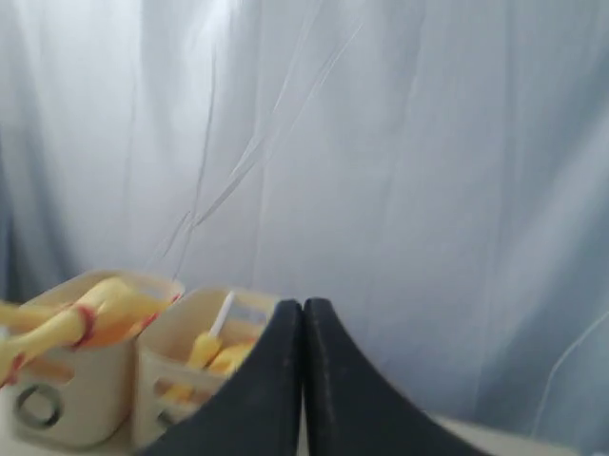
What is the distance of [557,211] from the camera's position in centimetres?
80.0

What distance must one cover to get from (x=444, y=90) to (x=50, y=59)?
80.1 centimetres

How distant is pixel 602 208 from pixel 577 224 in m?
0.046

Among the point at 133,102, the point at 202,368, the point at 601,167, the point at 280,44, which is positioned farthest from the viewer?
the point at 133,102

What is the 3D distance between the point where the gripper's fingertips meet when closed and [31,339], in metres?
0.493

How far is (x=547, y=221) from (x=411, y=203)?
0.744 feet

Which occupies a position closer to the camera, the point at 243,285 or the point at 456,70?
the point at 456,70

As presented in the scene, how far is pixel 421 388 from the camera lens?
0.912 metres

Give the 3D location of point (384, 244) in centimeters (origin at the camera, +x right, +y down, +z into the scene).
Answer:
(15.4, 6.9, 87.7)

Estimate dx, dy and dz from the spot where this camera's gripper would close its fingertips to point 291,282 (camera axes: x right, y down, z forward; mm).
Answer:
(-22, 118, 817)

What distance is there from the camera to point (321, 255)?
0.910 m

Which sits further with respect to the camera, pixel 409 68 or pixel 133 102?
pixel 133 102

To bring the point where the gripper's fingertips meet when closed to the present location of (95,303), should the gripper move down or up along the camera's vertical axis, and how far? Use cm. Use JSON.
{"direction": "down", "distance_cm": 8.7}

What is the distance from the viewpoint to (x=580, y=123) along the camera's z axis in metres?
0.771

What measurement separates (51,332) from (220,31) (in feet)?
1.973

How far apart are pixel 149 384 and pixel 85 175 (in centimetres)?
59.7

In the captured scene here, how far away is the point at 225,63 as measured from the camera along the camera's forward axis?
0.888m

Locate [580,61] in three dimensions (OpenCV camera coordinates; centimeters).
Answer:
(44.3, -23.4, 75.4)

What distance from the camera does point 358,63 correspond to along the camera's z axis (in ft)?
2.732

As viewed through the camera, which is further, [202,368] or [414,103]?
[414,103]

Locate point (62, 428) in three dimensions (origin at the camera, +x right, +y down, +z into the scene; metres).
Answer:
(-0.309, 0.284, 0.607)

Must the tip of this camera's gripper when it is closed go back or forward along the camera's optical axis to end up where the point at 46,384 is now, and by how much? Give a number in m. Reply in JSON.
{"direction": "forward", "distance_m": 0.478}

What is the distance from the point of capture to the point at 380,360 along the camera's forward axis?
923mm

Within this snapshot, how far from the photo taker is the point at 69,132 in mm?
1017

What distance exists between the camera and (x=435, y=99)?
0.812 metres

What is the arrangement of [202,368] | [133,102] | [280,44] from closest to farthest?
[202,368], [280,44], [133,102]

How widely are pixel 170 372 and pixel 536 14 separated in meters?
0.762
